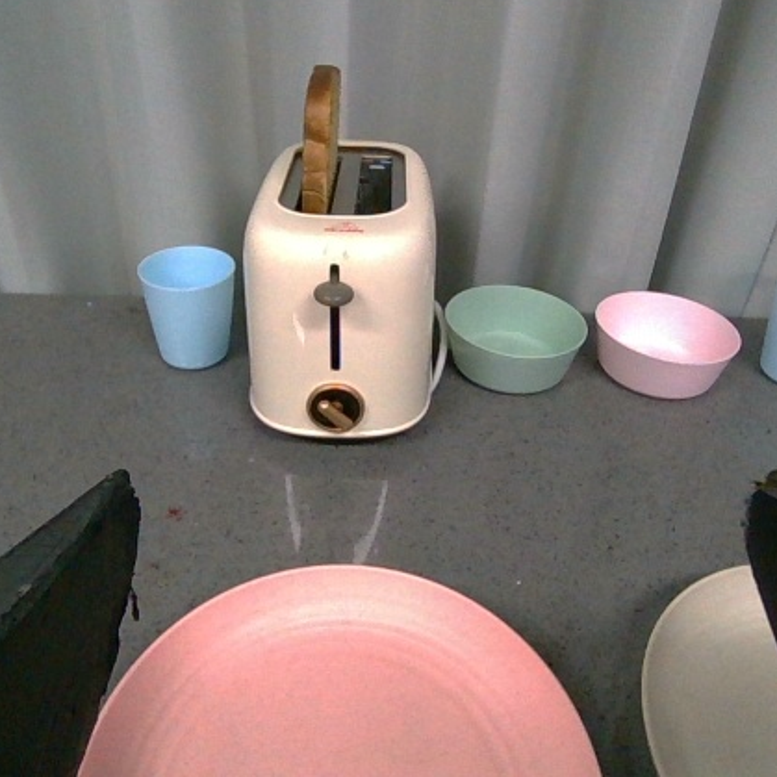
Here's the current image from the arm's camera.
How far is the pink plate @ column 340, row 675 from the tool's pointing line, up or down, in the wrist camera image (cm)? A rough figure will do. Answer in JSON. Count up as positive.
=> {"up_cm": -28}
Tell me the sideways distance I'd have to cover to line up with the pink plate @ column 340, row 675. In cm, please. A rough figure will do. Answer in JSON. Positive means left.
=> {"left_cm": 3}
